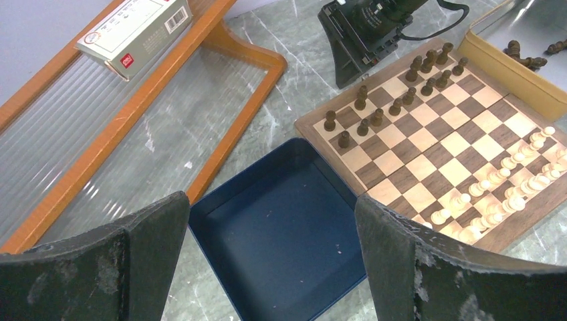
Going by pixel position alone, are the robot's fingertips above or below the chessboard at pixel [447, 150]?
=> below
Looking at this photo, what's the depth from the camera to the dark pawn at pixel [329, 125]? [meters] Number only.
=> 0.41
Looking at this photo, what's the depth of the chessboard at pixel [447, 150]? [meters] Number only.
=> 0.39
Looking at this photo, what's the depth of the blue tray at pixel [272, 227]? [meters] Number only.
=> 0.39
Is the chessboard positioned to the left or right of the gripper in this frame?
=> right
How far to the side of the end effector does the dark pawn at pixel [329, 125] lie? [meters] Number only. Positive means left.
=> -0.07
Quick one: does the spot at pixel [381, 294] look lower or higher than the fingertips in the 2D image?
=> lower
